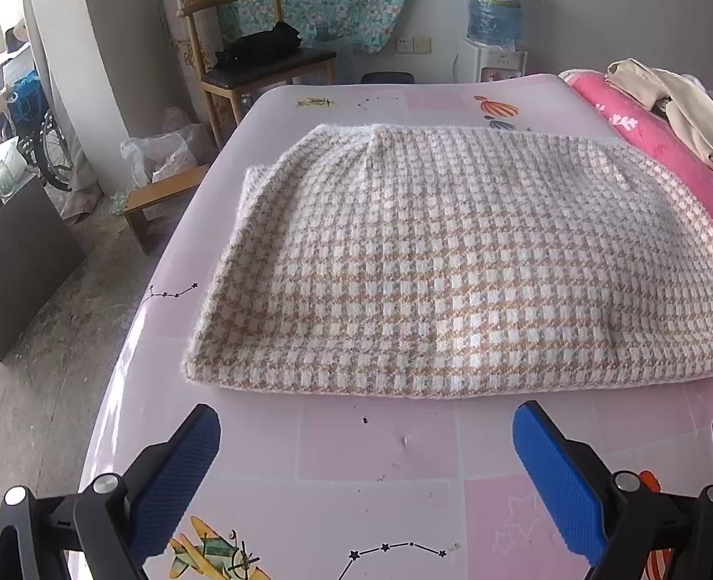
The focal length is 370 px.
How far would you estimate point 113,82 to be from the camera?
1.039 metres

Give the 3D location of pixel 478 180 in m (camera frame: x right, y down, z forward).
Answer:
(0.097, -0.088, 0.274)

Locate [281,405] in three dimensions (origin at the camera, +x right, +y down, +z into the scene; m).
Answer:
(-0.049, 0.074, 0.227)

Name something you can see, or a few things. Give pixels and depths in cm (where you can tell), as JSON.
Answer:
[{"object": "wooden chair", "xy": [274, 71], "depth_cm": 99.5}, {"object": "pink patterned mat", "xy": [376, 452], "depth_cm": 20.4}, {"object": "water dispenser", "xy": [494, 12]}]

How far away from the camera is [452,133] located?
13.04 inches

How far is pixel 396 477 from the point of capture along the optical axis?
0.193 metres

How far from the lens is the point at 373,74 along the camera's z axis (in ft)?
4.841

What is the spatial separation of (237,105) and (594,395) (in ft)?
3.738

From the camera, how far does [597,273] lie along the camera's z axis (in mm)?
215

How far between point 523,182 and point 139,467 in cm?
30.6

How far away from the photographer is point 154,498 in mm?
66

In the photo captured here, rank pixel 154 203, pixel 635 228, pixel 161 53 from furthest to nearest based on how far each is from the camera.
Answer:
pixel 161 53 → pixel 154 203 → pixel 635 228

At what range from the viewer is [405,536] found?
0.170 m

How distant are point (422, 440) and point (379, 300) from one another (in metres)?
0.094

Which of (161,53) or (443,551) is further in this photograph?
(161,53)

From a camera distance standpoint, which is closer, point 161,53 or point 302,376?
point 302,376

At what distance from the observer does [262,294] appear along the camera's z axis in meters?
0.246

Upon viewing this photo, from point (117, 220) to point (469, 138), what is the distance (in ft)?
4.689
